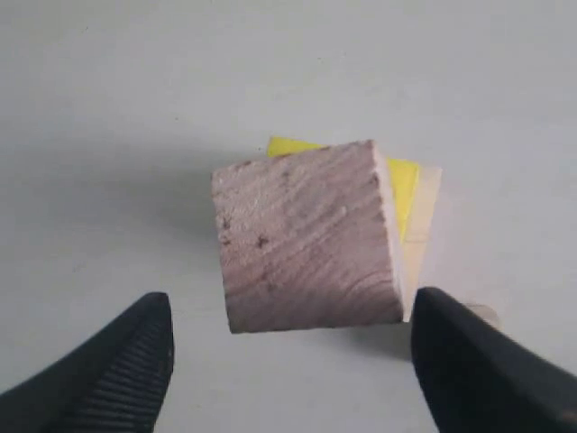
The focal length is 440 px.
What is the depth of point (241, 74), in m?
0.34
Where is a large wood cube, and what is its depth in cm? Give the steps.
Location: (311, 256)
Edge pixels: (298, 153), (319, 326)
Apparent span = √((319 - 298)² + (326 - 153)²) = 174 px
Real span ≈ 4.7 cm
Distance = focal length × real span / apparent span = 440 × 4.7 / 174 = 11.9 cm
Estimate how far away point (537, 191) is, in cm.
27.2
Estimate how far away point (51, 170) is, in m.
0.39
